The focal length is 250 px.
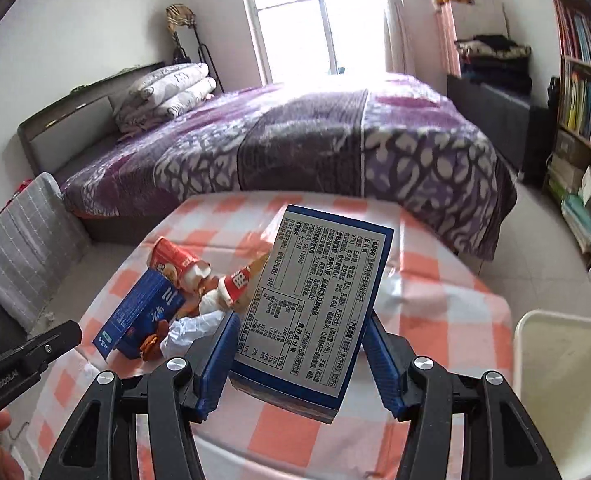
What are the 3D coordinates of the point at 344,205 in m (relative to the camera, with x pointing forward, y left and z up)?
(0.413, -0.080, 0.056)

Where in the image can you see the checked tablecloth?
[438,304]

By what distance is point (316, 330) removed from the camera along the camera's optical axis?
0.102 meters

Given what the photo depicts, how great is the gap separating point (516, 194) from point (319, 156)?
43.3 centimetres

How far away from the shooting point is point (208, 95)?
69.15 inches

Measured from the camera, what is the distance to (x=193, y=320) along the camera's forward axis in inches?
9.56

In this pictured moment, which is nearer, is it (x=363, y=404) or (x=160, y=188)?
(x=363, y=404)

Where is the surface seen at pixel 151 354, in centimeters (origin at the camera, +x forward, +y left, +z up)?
(24.4, 17.2, -13.3)

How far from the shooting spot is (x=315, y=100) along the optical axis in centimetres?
69.8

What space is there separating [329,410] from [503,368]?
21.8 centimetres

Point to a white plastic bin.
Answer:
[561,317]

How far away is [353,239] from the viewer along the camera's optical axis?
0.374 ft

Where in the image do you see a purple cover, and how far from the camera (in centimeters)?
(343, 148), 44.6 centimeters

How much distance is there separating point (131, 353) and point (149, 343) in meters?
0.043

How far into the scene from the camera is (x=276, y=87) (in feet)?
4.387

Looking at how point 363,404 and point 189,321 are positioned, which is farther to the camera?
point 189,321

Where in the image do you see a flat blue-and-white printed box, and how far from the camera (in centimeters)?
[314, 304], 10.6 centimeters

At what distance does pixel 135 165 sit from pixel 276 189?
52.2 cm

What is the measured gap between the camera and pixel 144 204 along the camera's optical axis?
684 mm

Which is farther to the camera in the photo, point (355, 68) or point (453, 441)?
point (355, 68)

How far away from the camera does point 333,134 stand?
456mm
